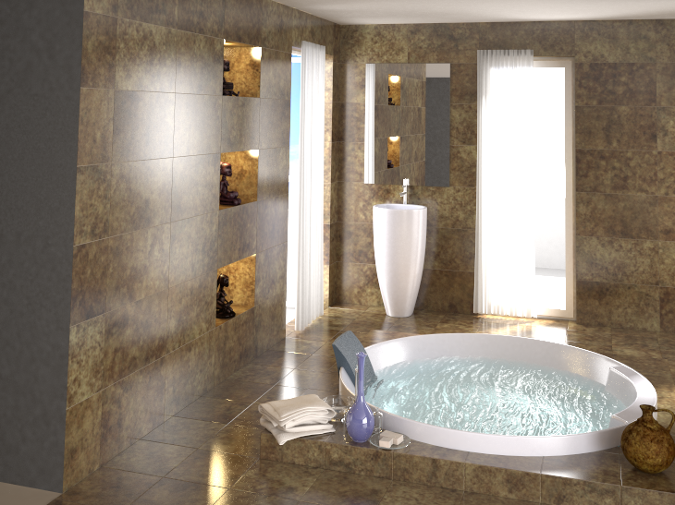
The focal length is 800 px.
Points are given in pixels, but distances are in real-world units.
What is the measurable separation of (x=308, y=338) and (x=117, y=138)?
281 cm

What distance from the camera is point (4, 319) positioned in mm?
3890

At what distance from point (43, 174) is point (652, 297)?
4.89m

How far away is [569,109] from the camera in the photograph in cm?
667

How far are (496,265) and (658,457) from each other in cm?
325

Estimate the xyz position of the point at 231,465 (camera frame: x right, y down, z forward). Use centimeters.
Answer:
(-50, 98, 419)

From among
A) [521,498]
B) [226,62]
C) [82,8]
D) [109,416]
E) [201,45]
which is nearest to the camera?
[82,8]

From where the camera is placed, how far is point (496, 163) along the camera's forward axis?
680cm

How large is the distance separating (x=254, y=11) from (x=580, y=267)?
3.43m

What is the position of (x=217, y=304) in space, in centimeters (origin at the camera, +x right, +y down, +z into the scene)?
(-78, 32, 545)

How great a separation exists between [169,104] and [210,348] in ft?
5.19

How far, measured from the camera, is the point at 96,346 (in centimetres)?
400

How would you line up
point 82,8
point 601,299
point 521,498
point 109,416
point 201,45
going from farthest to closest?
point 601,299
point 201,45
point 109,416
point 521,498
point 82,8

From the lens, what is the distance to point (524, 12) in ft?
19.6

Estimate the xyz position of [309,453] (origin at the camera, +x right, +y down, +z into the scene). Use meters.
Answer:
(-0.13, 0.93, 4.19)

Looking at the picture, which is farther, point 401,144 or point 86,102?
point 401,144

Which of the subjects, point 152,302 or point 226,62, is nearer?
point 152,302

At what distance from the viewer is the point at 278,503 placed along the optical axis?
384 cm

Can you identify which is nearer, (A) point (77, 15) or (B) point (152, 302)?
(A) point (77, 15)

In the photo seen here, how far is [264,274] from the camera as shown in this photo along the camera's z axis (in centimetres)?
587

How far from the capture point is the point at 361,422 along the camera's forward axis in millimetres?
4102

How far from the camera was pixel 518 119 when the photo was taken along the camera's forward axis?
22.0 feet

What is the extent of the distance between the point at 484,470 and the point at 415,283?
3.07m
